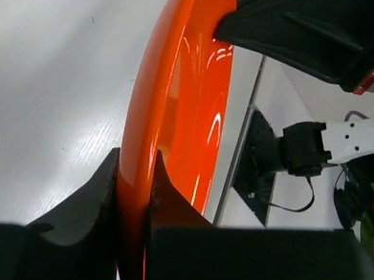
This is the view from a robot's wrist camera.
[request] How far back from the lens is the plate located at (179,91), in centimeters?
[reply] 19.5 cm
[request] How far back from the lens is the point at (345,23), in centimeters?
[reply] 20.2 cm
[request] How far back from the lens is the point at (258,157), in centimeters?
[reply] 70.6 cm
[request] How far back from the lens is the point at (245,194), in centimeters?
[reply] 67.7 cm
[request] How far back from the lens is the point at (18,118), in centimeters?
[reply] 36.8 cm
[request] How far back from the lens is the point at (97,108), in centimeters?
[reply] 45.3 cm
